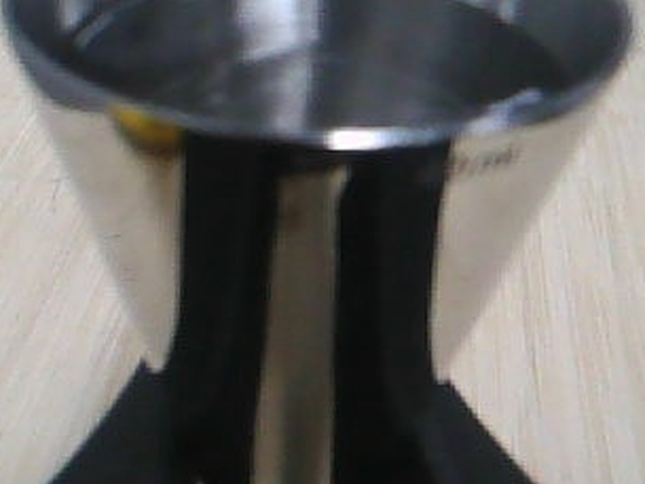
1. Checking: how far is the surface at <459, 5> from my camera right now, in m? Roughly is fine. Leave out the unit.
0.09
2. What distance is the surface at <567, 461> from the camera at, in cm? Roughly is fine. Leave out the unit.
19
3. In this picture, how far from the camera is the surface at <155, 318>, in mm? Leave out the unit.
80
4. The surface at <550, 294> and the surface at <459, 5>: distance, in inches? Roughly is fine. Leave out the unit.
6
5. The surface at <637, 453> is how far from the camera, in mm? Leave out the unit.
196
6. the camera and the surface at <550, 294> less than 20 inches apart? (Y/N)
Y
